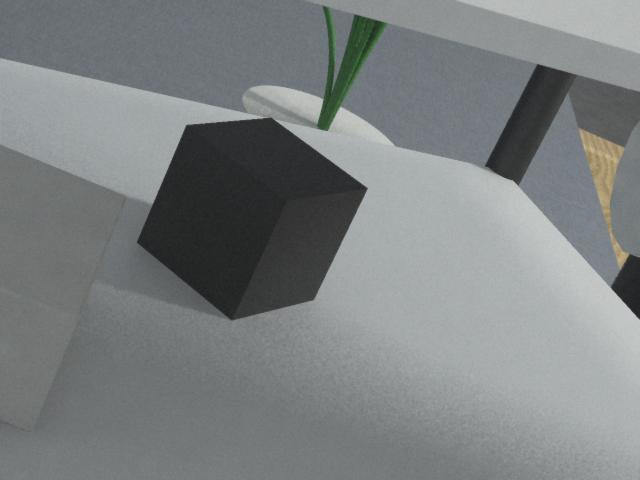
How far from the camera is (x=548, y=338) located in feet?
2.03

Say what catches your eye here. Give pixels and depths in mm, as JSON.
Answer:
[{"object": "block", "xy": [250, 215], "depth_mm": 516}]

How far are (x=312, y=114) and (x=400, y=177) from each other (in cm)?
27.1

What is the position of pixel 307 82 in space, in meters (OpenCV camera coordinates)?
(-0.010, -0.130, 1.310)

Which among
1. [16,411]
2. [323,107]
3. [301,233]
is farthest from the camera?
[323,107]

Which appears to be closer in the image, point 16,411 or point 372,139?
point 16,411

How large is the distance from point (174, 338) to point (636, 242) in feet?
1.36

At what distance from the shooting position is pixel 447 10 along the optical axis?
0.32m

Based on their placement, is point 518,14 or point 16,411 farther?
point 16,411

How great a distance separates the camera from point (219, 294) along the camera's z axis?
20.75 inches

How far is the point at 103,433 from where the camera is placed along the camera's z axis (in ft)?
1.44

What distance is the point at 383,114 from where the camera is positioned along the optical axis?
1.32 metres

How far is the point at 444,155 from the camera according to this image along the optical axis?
129.4 centimetres

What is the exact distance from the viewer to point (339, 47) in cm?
142.7

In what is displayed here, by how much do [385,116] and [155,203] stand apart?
79.1 cm

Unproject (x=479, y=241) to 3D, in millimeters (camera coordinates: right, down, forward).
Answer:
(68, 1, 676)

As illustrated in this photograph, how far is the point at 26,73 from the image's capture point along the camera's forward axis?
0.63 metres

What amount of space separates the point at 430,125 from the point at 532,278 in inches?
27.11
